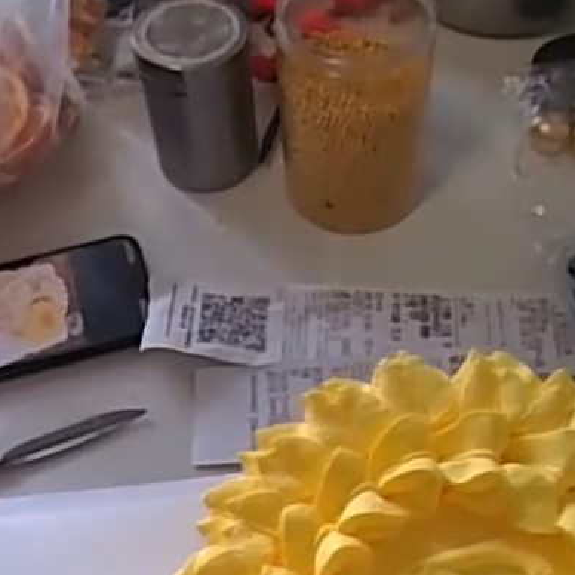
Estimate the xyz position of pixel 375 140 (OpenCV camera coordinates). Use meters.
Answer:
(0.048, -0.080, 0.546)

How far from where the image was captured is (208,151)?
1.991 ft

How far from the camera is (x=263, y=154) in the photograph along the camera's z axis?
24.79 inches

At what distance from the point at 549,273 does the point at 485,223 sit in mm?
61

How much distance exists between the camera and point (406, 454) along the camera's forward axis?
254mm

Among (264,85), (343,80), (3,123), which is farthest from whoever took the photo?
(264,85)

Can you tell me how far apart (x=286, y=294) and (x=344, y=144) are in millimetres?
91

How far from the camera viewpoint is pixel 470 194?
621 mm

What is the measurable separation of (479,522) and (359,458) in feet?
0.11

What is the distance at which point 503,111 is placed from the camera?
63.6 centimetres

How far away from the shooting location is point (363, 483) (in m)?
0.25

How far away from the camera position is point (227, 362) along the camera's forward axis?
54.4cm

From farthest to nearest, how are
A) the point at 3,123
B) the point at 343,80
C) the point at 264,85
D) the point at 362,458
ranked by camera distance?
the point at 264,85
the point at 3,123
the point at 343,80
the point at 362,458

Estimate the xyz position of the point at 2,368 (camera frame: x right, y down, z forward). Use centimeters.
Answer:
(-15.0, 4.2, 55.0)

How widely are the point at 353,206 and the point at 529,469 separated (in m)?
0.35

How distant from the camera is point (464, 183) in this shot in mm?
625

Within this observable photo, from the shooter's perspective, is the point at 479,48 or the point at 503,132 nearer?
the point at 503,132

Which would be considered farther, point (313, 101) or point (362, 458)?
point (313, 101)

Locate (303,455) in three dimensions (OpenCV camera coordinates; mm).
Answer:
(4, 42, 255)

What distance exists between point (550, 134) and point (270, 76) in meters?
0.19

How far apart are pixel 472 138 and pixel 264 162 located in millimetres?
134

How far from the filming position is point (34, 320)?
56.8 cm
